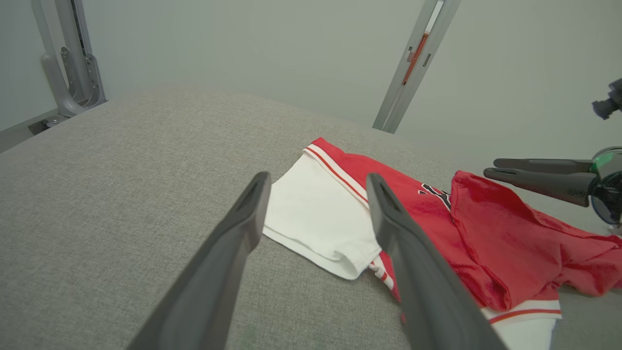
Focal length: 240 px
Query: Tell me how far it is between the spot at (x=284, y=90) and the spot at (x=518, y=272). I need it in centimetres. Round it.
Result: 71 cm
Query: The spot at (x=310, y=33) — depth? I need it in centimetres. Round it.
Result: 66 cm
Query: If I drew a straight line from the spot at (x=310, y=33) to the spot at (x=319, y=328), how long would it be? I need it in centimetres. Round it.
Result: 70 cm
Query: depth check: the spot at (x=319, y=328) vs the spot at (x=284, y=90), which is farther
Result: the spot at (x=284, y=90)
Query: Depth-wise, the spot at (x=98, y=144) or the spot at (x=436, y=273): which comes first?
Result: the spot at (x=436, y=273)
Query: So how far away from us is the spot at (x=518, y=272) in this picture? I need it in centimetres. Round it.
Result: 22 cm
